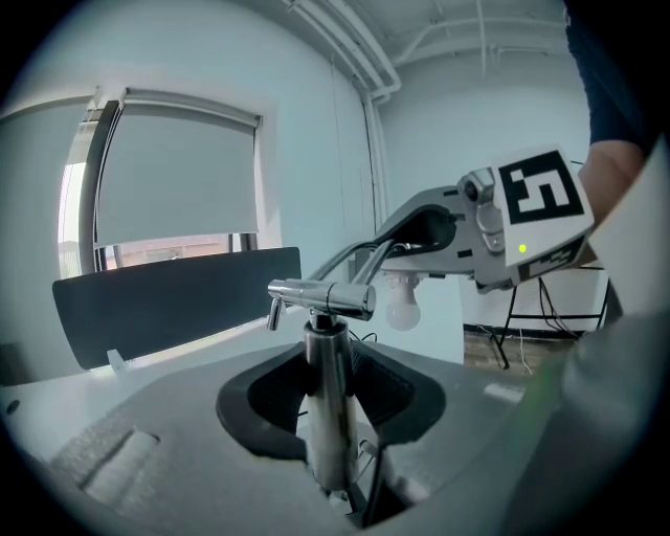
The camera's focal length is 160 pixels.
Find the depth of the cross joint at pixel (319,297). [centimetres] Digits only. 8.1
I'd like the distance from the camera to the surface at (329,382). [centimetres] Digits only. 8.7
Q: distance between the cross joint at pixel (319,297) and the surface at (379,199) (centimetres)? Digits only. 156.5
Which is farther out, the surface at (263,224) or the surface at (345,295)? surface at (263,224)
